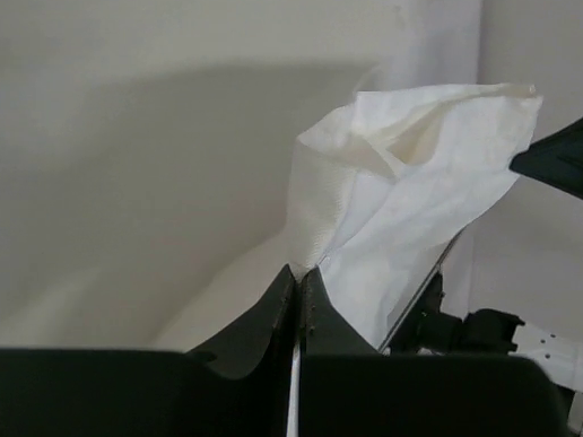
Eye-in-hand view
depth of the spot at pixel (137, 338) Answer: 26.7 cm.
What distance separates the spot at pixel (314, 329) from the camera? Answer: 9.0 cm.
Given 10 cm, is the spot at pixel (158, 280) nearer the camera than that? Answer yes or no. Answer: No.
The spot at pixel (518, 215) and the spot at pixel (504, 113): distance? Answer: 55.8 cm.
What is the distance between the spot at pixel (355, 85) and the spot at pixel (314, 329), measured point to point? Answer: 35.9 cm.
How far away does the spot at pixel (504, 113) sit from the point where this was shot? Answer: 32.0 cm.
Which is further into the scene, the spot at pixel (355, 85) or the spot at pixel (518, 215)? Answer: The spot at pixel (518, 215).
